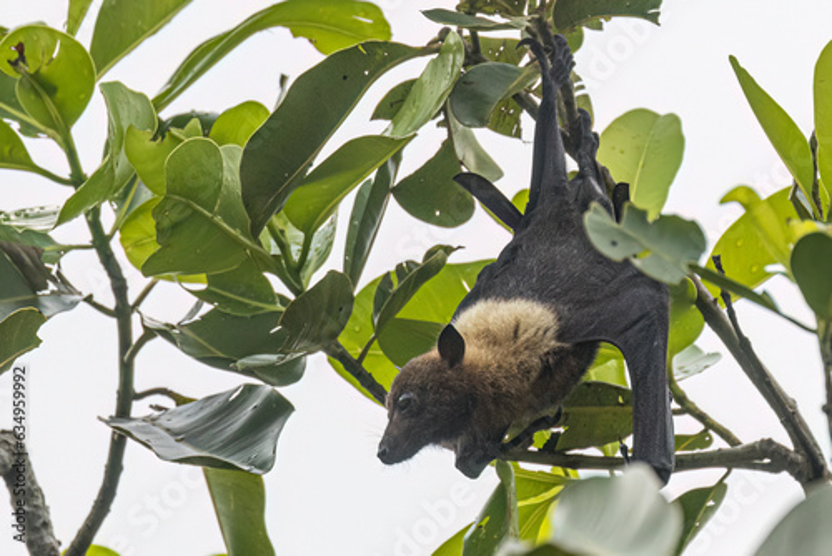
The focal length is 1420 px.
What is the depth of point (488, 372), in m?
0.842
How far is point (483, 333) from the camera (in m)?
0.862
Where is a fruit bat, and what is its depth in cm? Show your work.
Position in the image: (538, 315)
Endpoints: (478, 475), (571, 55)
Apparent size = √((571 − 478)² + (475 − 55)²) = 430 px
True size ≈ 25.2 cm
Distance = focal length × true size ÷ apparent size = 1420 × 25.2 ÷ 430 = 83.2 cm
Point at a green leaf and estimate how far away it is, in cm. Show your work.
Position in the image: (308, 124)
Endpoints: (243, 200), (380, 42)
Apparent size = √((380 − 243)² + (200 − 42)²) = 209 px
True size ≈ 10.4 cm
Distance = focal length × true size ÷ apparent size = 1420 × 10.4 ÷ 209 = 70.7 cm
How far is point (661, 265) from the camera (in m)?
0.519
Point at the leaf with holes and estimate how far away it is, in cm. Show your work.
Position in the image: (215, 430)
Endpoints: (108, 425), (285, 423)
Apparent size = √((285 − 108)² + (425 − 423)²) = 177 px
True size ≈ 9.0 cm
Distance = focal length × true size ÷ apparent size = 1420 × 9.0 ÷ 177 = 72.2 cm
